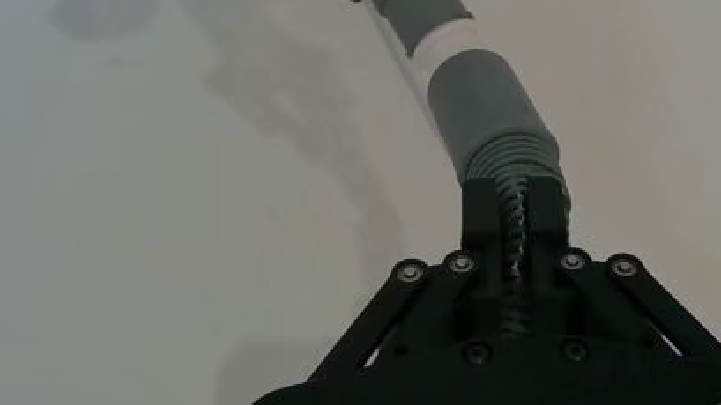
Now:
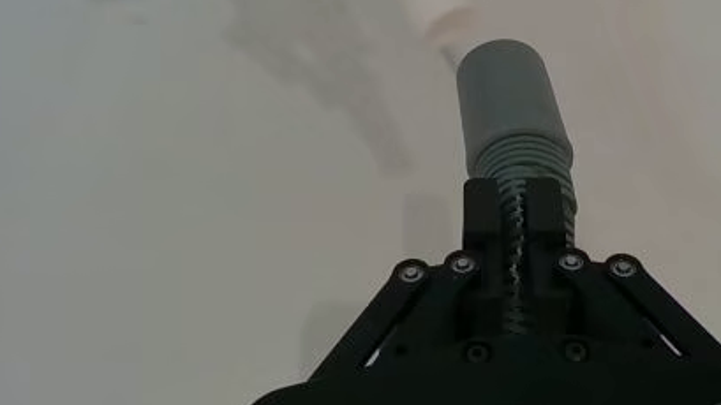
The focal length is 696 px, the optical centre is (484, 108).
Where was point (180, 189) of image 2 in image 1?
[151, 248]
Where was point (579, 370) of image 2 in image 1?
on the gripper
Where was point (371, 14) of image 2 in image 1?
[358, 72]
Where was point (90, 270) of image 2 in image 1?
[46, 335]
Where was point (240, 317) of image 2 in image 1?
[207, 394]
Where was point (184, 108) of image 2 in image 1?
[161, 160]
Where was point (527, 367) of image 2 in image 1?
on the gripper
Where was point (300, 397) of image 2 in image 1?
on the gripper
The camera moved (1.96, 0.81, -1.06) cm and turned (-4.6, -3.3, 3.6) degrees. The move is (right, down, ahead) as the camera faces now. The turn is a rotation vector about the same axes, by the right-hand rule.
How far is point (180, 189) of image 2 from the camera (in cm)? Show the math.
Match in image 1: (151, 248)
Lens distortion: small
With the camera's turn undone = (151, 248) rotated by (4.6, 3.3, -3.6) degrees = (210, 206)
Disparity in x = 210 − 180 = 30 px
Pixels from centre = 210 − 484 = -274 px
Depth = (focal length × move right − pixels from centre × move ahead) ÷ disparity = (696 × 1.96 − (-274) × (-1.06)) ÷ 30 = (1364.16 − 290.44) ÷ 30 = 1073.72 ÷ 30 = 35.8 cm
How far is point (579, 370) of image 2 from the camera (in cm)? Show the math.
Match in image 1: it moves with the camera, so can't triangulate
Depth by eye ≈ 11.3 cm
